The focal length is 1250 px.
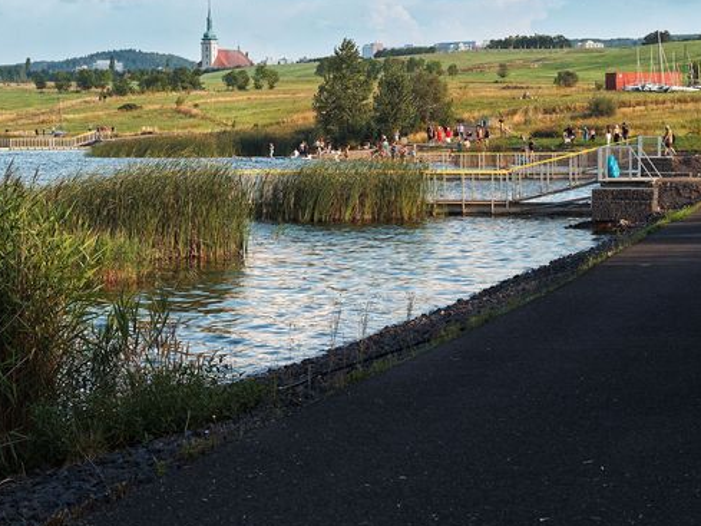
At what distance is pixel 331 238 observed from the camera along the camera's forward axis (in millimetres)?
38266

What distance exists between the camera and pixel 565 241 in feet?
123

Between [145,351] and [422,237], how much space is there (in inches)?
1044

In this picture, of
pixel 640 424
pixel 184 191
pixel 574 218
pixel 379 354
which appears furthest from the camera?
pixel 574 218

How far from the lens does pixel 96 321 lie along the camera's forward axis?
2004 cm

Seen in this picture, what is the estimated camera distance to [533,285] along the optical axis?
20.3m

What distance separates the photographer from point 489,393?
1072cm

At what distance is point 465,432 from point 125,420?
296cm

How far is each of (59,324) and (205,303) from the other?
42.9 ft

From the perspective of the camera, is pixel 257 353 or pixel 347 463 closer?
pixel 347 463

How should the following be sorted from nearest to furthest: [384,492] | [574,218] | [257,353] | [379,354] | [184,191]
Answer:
[384,492]
[379,354]
[257,353]
[184,191]
[574,218]

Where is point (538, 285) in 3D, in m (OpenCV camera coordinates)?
(3.01, 0.37, 20.01)

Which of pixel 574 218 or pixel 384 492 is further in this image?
pixel 574 218

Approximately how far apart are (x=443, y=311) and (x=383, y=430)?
33.5 ft

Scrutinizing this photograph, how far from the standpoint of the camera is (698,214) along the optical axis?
3195 centimetres

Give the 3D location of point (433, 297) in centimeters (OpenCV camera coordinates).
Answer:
(169, 70, 2544)

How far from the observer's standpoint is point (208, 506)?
7794 mm

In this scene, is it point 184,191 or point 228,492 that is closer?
point 228,492

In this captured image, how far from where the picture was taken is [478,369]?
11897 millimetres

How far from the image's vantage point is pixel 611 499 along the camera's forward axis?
7.66m

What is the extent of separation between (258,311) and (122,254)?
13.7ft

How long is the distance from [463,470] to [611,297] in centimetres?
872

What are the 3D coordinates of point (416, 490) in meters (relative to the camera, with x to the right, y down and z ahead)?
(0.42, 1.43, 7.91)
